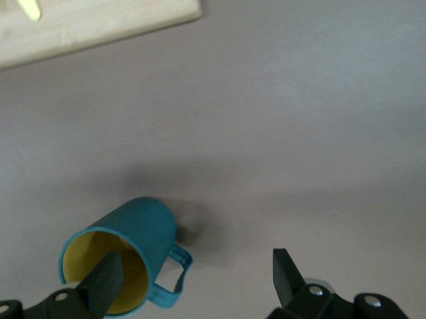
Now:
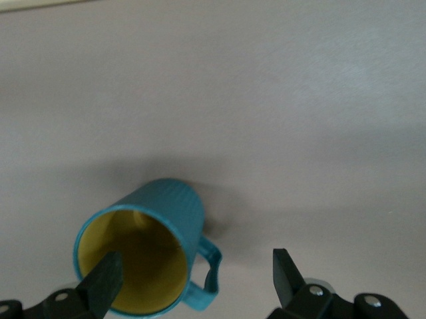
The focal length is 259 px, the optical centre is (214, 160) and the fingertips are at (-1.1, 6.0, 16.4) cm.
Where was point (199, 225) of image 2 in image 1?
[169, 237]
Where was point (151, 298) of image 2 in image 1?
[125, 299]
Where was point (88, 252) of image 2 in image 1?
[72, 263]
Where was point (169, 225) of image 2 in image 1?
[136, 244]
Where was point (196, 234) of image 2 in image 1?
[164, 246]
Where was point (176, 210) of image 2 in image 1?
[146, 228]
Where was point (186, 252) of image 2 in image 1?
[150, 264]
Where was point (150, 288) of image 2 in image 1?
[127, 293]
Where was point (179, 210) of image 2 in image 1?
[149, 228]
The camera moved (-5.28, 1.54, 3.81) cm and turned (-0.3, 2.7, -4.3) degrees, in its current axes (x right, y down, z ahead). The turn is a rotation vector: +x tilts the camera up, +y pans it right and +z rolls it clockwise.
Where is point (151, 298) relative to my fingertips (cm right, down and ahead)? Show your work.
In image 1: (125, 299)
Lens distortion: small
With the camera's turn undone = (125, 299) rotated by (0.3, -2.7, 4.3) degrees = (101, 292)
Disparity in x = 101 - 151 = -50 px
Pixels from centre = 101 - 214 = -113 px
Depth = (focal length × move right - pixels from centre × move ahead) / disparity = (259 × (-5.28) - (-113) × 3.81) / (-50) = (-1367.52 - (-430.53)) / (-50) = -936.99 / (-50) = 18.7 cm
Right of the camera = (x - centre x) × depth / focal length = (151 - 214) × 18.7 / 259 = -4.5 cm
Down from the camera = (y - centre y) × depth / focal length = (298 - 160) × 18.7 / 259 = 10.0 cm
From the fingertips = (right, down, depth) - fingertips = (-4.5, 10.0, 18.7) - (-1.1, 6.0, 16.4) = (-3.4, 4.0, 2.3) cm
Would closing now pinch that exact spot? no
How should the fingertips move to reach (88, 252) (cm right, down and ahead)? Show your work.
In image 1: (72, 263)
Lens distortion: small
With the camera's turn undone = (72, 263) rotated by (0.3, -2.7, 4.3) degrees = (48, 253)
Disparity in x = 48 - 88 = -40 px
Pixels from centre = 48 - 214 = -166 px
Depth = (focal length × move right - pixels from centre × move ahead) / disparity = (259 × (-5.28) - (-166) × 3.81) / (-40) = (-1367.52 - (-632.46)) / (-40) = -735.06 / (-40) = 18.4 cm
Right of the camera ≈ -9.1 cm
Down from the camera ≈ 6.6 cm
From the fingertips = (right, down, depth) - fingertips = (-9.1, 6.6, 18.4) - (-1.1, 6.0, 16.4) = (-8.0, 0.6, 2.0) cm
Would closing now pinch that exact spot? no
